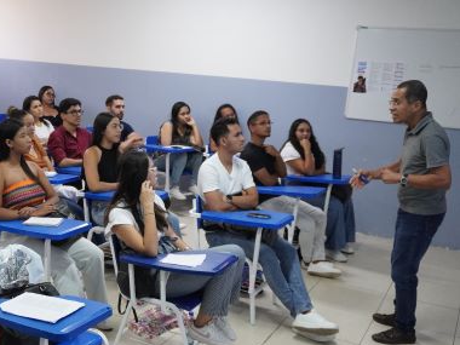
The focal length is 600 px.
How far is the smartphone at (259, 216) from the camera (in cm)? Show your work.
Opposite edges: (247, 214), (271, 217)
Actual size parallel to the image plane ~ 14.3 cm
Size in the image = sqrt((271 - 247)**2 + (217 - 214)**2) = 24 px
Distance = focal length * actual size / size in the image = 600 * 14.3 / 24 = 357.5 cm
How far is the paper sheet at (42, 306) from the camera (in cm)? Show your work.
Opposite edges: (0, 306), (84, 304)
Actual size parallel to the image plane ~ 30.8 cm
Size in the image = sqrt((84 - 0)**2 + (306 - 304)**2) = 84 px
Distance = focal length * actual size / size in the image = 600 * 30.8 / 84 = 220.0 cm
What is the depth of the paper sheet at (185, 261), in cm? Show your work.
Opposite edges: (160, 259), (204, 260)
Actual size parallel to the image plane ~ 21.1 cm
Size in the image = sqrt((204 - 160)**2 + (260 - 259)**2) = 44 px
Distance = focal length * actual size / size in the image = 600 * 21.1 / 44 = 287.7 cm
